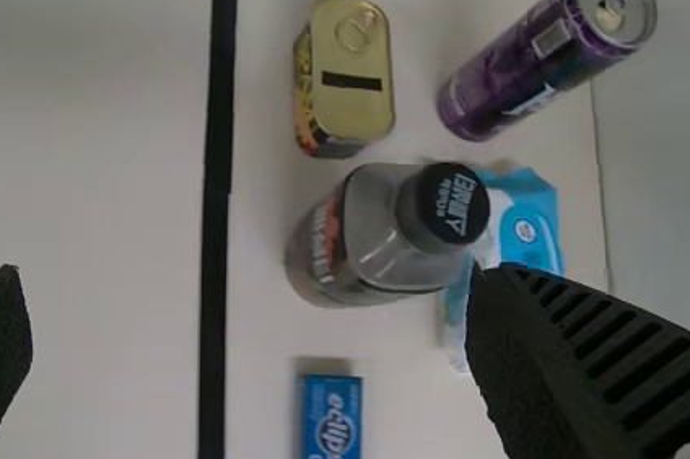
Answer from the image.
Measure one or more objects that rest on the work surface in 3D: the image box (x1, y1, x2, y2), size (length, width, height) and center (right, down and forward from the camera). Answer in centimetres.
1. clear plastic bottle: [285, 163, 490, 308]; [6.6, 5.0, 17.2]; [0.9, 1.0, 36.0] cm

